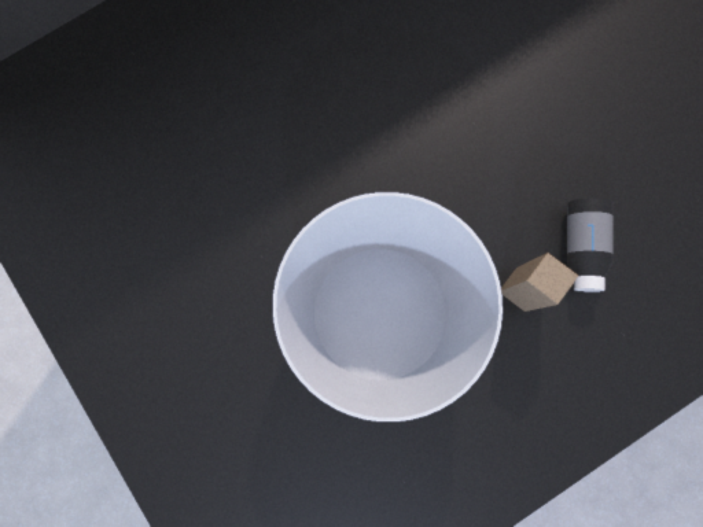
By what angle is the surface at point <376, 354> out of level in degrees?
0°.
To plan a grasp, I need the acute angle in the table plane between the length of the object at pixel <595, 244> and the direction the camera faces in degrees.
5°.
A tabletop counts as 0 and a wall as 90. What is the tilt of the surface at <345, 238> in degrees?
79°.
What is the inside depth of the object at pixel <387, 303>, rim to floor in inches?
5.7 in.
